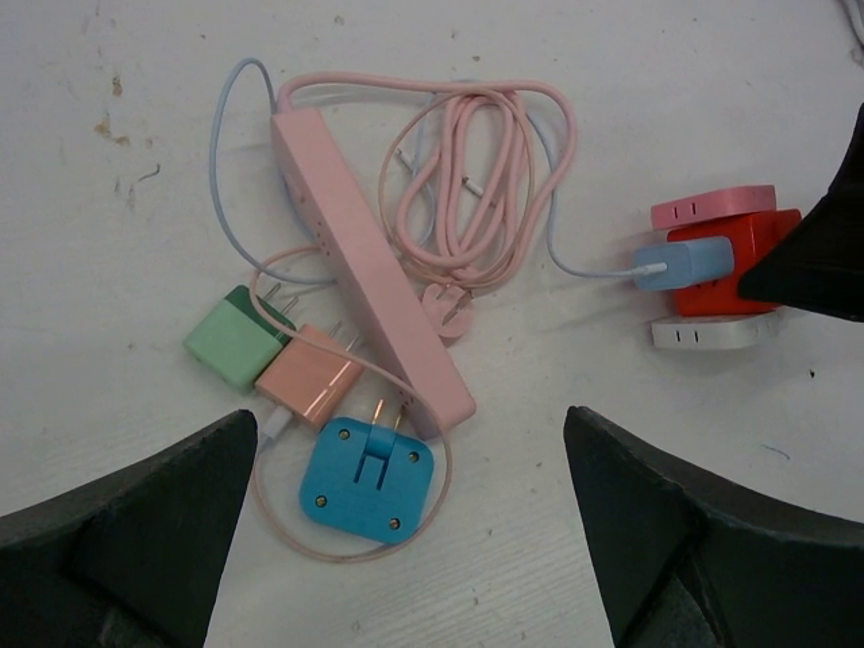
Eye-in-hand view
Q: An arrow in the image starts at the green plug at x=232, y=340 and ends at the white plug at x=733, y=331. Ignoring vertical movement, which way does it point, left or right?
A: right
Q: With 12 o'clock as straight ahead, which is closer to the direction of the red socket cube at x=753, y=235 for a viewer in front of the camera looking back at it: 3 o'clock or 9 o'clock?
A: 9 o'clock
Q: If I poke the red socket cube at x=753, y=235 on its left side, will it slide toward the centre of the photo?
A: no
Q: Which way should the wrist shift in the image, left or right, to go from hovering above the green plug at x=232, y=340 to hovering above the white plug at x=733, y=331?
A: right
